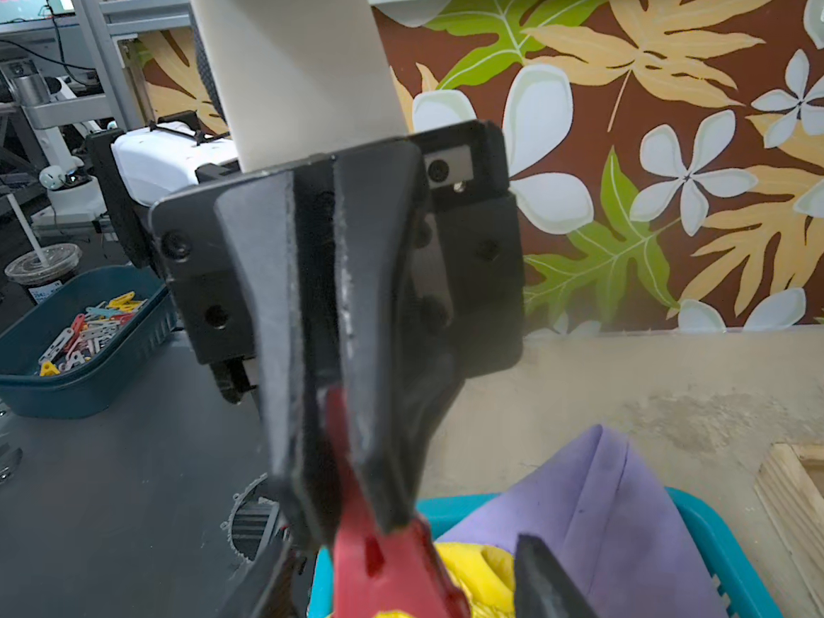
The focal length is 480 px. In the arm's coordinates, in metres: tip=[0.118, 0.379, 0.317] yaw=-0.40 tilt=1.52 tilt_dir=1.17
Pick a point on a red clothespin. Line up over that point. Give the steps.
Red clothespin: pixel (386, 583)
Going straight down, the gripper lands at: (403, 565)
Error right in the image ≈ -0.002 m
Error up in the image ≈ -0.011 m
Image right, in the arm's axes = (cos(yaw), sin(yaw)) = (cos(-0.40), sin(-0.40)) = (0.921, -0.389)
Image up, in the arm's axes = (-sin(yaw), cos(yaw)) = (0.389, 0.921)
Move = error right × image right + error up × image up = -0.002 × (0.921, -0.389) + (-0.011) × (0.389, 0.921) = (-0.006, -0.009) m
Goal = tip + move = (0.118, 0.379) + (-0.006, -0.009) = (0.112, 0.370) m
Distance to move = √((-0.006)² + (-0.009)²) = 0.011 m
Already lined up (within 0.02 m)? 0.011 < 0.02, so yes
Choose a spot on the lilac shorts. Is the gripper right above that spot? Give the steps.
Lilac shorts: pixel (608, 533)
Going straight down, the gripper lands at: (403, 565)
Error right in the image ≈ 0.108 m
Error up in the image ≈ 0.125 m
Image right, in the arm's axes = (cos(yaw), sin(yaw)) = (cos(-0.40), sin(-0.40)) = (0.921, -0.389)
Image up, in the arm's axes = (-sin(yaw), cos(yaw)) = (0.389, 0.921)
Move = error right × image right + error up × image up = 0.108 × (0.921, -0.389) + 0.125 × (0.389, 0.921) = (0.148, 0.073) m
Goal = tip + move = (0.118, 0.379) + (0.148, 0.073) = (0.266, 0.452) m
Distance to move = √(0.148² + 0.073²) = 0.165 m
Lined up (within 0.02 m)? 0.165 ≥ 0.02, so no
